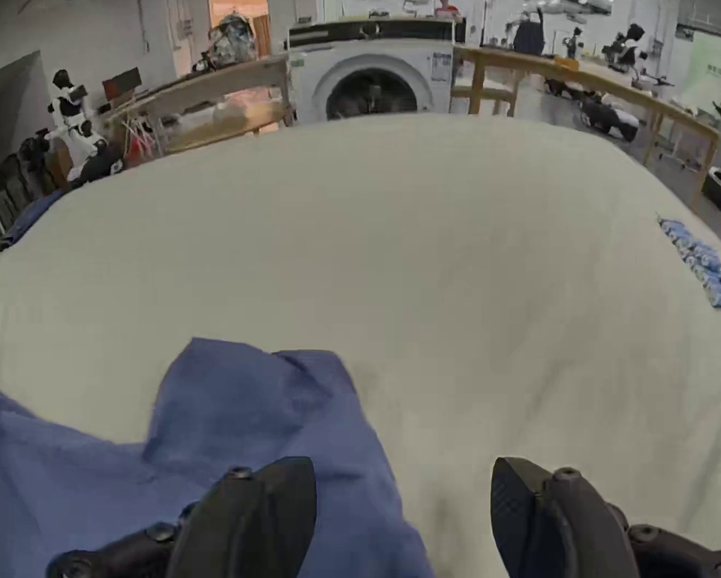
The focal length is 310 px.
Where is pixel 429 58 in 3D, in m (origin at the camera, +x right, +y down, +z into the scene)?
(0.213, -0.830, 0.904)

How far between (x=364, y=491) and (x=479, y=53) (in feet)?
4.293

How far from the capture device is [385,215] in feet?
1.119

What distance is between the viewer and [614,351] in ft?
0.619

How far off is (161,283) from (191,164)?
41.7 cm

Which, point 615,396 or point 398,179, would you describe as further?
point 398,179

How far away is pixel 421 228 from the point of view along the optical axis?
0.319 meters

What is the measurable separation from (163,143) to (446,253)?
1.835m

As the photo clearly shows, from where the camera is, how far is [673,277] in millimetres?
238

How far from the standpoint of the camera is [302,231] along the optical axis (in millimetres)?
335

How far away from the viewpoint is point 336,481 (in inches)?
5.47

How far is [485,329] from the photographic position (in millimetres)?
220

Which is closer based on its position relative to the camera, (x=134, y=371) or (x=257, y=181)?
(x=134, y=371)

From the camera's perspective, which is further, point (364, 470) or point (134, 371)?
point (134, 371)

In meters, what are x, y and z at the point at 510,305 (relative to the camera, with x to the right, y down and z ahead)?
(0.122, 0.011, 0.234)

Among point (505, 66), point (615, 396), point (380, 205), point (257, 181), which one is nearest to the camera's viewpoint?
point (615, 396)

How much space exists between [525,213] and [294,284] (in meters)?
0.273

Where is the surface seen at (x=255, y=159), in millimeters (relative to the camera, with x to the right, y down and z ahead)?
(-198, -242, 535)

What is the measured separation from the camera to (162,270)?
1.066ft

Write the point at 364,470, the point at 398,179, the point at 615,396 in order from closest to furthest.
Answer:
the point at 364,470
the point at 615,396
the point at 398,179

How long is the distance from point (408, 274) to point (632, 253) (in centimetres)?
27.6

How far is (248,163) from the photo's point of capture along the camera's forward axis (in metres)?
0.525

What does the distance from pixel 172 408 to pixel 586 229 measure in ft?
1.449
